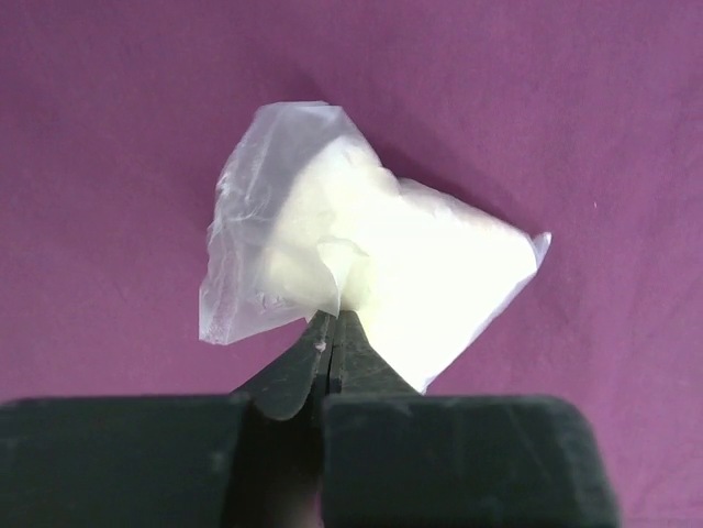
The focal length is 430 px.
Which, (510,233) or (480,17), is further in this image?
(510,233)

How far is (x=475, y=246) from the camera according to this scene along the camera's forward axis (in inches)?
6.04

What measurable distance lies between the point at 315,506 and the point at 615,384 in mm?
182

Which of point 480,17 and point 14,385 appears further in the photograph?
point 14,385

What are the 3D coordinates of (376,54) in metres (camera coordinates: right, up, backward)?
(0.007, 0.069, -0.138)

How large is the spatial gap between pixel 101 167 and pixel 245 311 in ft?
0.232

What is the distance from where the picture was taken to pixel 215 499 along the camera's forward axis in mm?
33

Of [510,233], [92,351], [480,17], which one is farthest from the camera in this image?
[92,351]

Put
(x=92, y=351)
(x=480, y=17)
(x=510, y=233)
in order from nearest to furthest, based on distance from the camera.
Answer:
1. (x=480, y=17)
2. (x=510, y=233)
3. (x=92, y=351)

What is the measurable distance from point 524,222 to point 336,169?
7.7cm

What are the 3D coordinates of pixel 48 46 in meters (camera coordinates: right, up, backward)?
(-0.096, 0.070, -0.133)

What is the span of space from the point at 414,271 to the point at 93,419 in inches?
5.12

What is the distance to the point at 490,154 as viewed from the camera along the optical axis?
153 mm

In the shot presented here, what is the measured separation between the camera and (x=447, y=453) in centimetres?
3.1

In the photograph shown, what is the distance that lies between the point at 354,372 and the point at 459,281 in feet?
0.268

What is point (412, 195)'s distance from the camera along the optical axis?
148mm

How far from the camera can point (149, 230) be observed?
0.518 ft

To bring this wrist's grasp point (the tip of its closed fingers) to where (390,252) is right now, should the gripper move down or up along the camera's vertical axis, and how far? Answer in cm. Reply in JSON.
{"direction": "up", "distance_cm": 2.2}

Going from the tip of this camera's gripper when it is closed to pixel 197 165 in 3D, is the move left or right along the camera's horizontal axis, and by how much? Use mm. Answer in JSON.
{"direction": "left", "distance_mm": 49}

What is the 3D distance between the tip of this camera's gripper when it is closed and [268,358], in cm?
5.1

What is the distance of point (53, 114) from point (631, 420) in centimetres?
27.8

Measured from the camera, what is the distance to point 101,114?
0.142 metres

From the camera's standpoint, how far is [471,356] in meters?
0.190

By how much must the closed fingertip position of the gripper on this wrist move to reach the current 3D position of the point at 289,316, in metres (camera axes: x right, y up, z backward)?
(-0.018, 0.000, -0.007)

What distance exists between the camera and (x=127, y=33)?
0.435 ft

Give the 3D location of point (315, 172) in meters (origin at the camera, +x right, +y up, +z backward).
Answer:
(-0.013, 0.032, -0.142)

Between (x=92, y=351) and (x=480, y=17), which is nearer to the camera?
(x=480, y=17)
